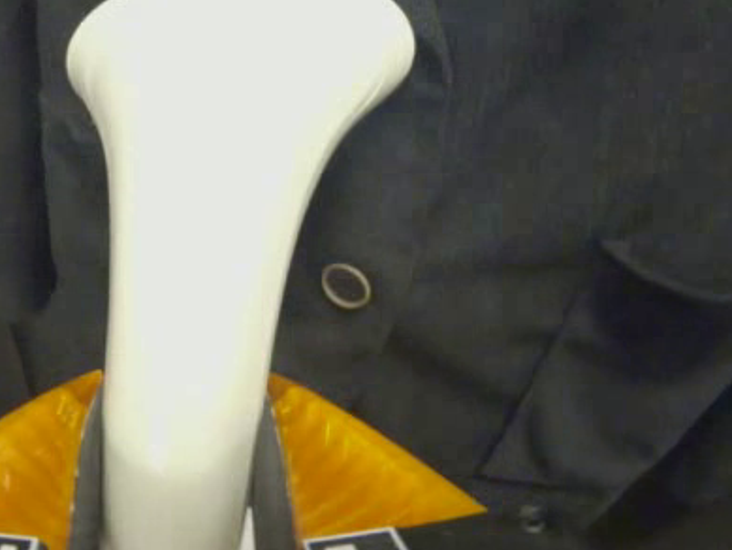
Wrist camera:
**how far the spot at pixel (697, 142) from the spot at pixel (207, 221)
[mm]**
165 millimetres

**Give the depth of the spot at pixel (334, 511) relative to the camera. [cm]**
9.9 centimetres

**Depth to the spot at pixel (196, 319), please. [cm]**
11.7 centimetres

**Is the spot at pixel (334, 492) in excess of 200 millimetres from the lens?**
no

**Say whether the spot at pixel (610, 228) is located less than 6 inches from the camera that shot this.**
no

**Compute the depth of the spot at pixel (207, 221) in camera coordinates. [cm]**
12.1 centimetres

